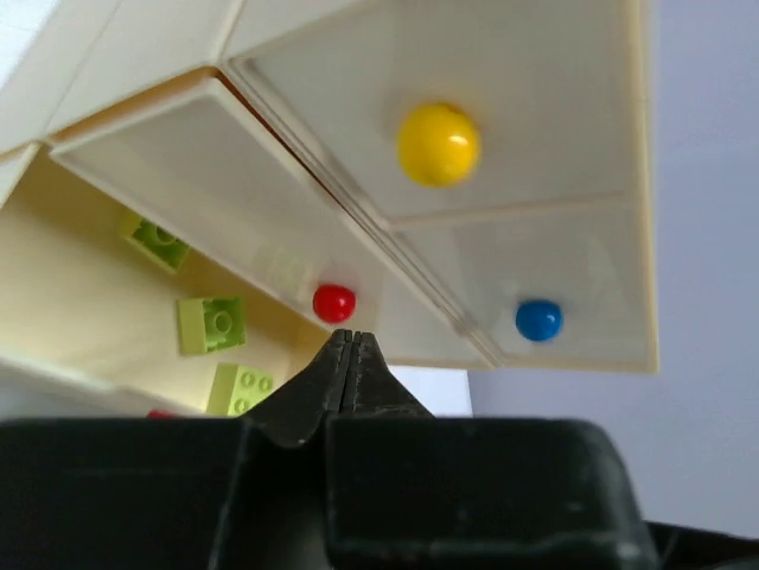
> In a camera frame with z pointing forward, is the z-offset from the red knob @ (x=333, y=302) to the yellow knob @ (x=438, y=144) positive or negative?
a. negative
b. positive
a
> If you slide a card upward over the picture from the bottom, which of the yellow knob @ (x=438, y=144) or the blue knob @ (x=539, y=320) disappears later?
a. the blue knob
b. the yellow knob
b
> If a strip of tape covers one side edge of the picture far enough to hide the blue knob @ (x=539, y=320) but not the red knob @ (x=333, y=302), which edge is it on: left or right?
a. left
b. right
b
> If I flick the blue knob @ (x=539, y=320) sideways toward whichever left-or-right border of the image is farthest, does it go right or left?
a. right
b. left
b
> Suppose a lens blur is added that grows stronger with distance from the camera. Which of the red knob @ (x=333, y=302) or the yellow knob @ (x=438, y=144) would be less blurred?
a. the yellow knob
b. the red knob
a
